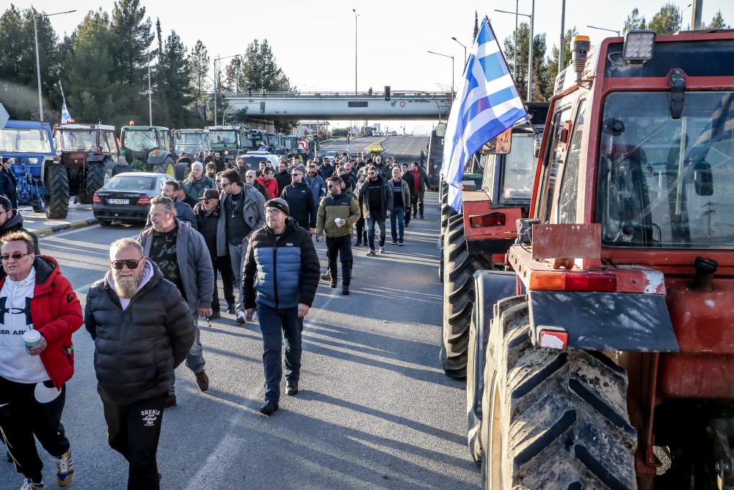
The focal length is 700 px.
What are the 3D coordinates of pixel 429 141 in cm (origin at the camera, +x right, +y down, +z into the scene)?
(317, -522, 3556)

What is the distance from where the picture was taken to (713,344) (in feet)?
8.82

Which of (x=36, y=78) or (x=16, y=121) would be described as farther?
(x=36, y=78)

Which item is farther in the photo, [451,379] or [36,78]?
[36,78]

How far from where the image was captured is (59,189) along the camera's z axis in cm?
1859

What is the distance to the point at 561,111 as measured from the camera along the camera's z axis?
158 inches

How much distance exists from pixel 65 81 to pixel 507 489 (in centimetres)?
6564

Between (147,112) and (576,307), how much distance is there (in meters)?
69.6

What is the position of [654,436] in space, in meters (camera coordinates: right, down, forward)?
(1.30, 0.87, 3.19)

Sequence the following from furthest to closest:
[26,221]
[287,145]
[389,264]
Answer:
1. [287,145]
2. [26,221]
3. [389,264]

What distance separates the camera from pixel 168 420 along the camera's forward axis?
5.91 metres

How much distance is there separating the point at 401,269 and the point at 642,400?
9.92 metres

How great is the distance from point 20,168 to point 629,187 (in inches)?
729

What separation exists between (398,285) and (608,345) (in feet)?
29.2

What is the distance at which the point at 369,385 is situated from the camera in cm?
676

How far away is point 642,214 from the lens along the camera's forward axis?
3010mm

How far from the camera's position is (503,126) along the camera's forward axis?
5277mm

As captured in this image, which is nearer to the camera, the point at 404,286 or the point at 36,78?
the point at 404,286

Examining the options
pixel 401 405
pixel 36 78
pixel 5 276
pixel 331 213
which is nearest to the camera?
pixel 5 276

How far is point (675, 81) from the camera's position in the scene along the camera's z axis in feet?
9.69

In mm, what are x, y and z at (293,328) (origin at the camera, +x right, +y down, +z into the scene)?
(-671, 754, 6406)

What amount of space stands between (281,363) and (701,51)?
14.6 feet

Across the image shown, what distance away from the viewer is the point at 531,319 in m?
2.70
